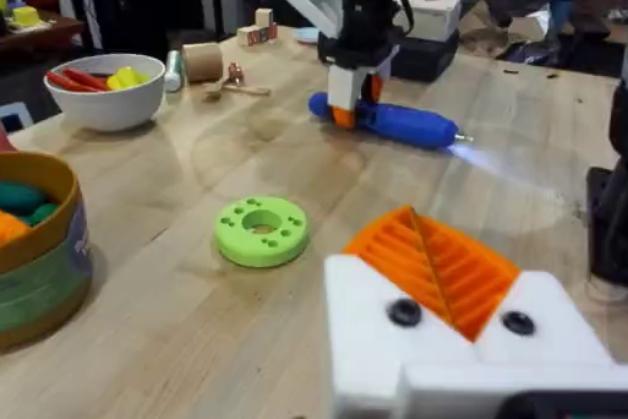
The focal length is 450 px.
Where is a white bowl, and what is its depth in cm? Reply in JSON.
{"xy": [109, 110], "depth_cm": 55.8}
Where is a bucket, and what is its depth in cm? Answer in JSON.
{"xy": [1, 294], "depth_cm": 29.1}
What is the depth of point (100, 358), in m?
0.324
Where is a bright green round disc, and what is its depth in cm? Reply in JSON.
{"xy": [262, 222], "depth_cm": 44.5}
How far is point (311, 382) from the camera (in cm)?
31.1
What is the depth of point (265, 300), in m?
0.371
